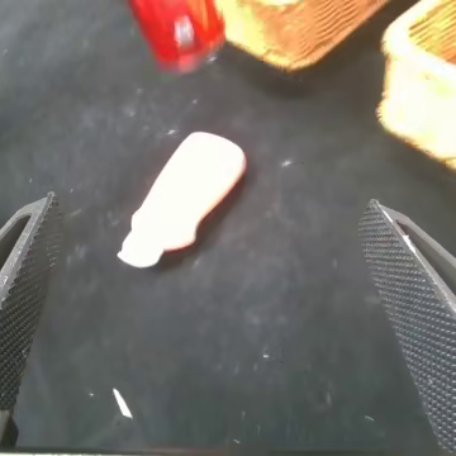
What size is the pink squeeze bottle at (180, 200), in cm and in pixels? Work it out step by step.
Actual size ≈ 11.9 cm
Opposite edges: (134, 265), (225, 139)
Apparent size = √((225 − 134)² + (265 − 139)²) = 155 px
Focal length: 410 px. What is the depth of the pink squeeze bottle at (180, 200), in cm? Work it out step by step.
Distance = focal length × actual size ÷ apparent size = 410 × 11.9 ÷ 155 = 31.5 cm
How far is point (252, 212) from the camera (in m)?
0.309
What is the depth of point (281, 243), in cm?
28.8
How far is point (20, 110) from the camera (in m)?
0.483
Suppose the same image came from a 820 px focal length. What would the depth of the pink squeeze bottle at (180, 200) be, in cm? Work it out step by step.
Distance = focal length × actual size ÷ apparent size = 820 × 11.9 ÷ 155 = 63.0 cm
